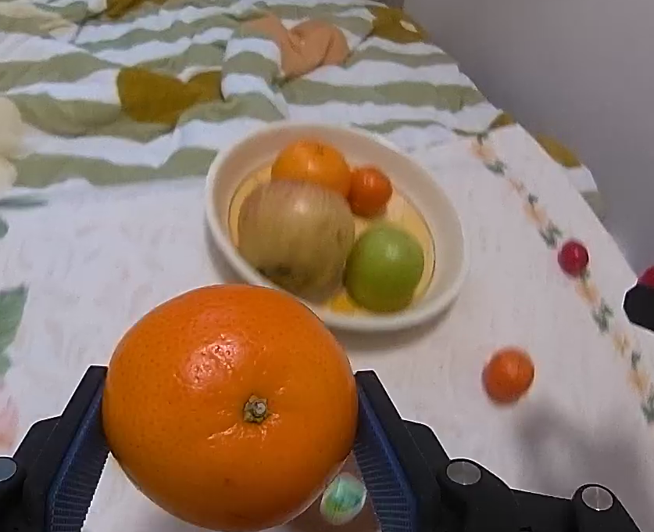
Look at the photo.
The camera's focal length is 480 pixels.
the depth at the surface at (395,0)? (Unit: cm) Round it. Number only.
139

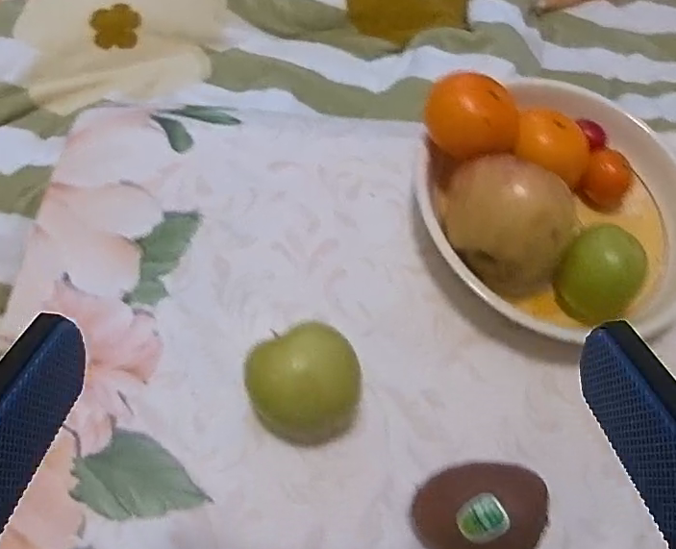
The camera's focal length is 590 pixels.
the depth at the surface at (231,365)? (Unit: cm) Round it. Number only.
31

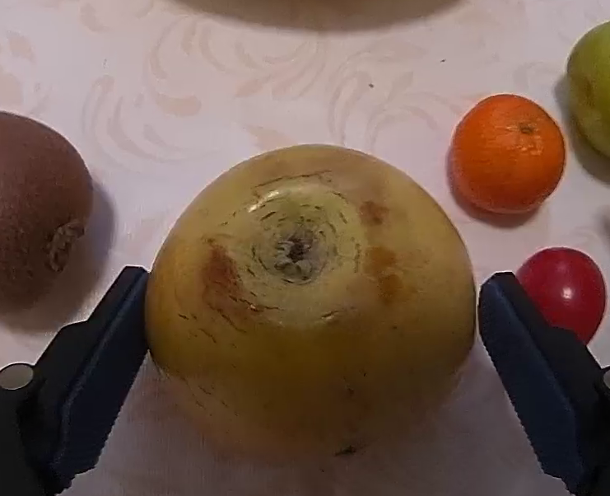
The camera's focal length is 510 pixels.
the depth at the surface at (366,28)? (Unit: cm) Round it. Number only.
17

